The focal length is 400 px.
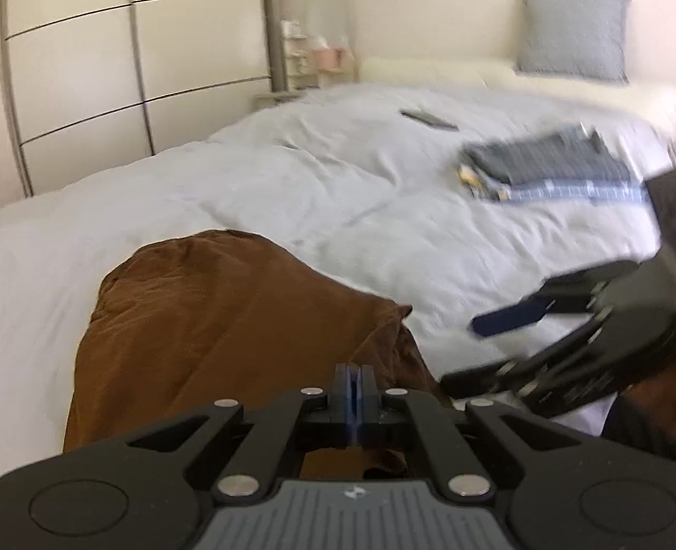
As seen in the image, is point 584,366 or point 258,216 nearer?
point 584,366

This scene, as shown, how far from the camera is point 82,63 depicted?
1.582m

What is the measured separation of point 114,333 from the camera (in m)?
0.283

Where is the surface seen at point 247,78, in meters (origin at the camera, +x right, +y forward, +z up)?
(-0.592, 2.257, 1.258)

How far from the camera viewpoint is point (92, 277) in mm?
461

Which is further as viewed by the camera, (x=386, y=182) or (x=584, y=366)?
(x=386, y=182)

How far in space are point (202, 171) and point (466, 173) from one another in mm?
623

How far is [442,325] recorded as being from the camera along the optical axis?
31.5 centimetres

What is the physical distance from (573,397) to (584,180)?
20.24 inches

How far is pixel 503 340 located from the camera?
287 mm

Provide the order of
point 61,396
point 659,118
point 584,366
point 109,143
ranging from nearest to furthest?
point 584,366 < point 61,396 < point 659,118 < point 109,143

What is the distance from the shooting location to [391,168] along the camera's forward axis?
73.5 centimetres

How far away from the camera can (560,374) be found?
0.559 feet

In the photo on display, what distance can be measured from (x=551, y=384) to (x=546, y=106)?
1.141m

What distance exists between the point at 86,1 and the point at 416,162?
212.8 centimetres

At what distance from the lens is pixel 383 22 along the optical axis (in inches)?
67.45

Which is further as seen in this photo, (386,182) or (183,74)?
(183,74)

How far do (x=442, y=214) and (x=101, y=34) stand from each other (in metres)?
2.194

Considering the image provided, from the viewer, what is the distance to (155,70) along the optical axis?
187.4 centimetres

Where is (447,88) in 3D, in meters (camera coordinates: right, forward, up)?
(0.382, 1.250, 0.664)

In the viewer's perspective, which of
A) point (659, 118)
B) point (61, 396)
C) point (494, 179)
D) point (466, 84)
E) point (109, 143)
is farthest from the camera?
point (109, 143)

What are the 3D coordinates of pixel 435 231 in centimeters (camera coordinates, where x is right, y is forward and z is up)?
(11.7, 46.3, 5.2)

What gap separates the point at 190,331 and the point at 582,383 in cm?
26.2
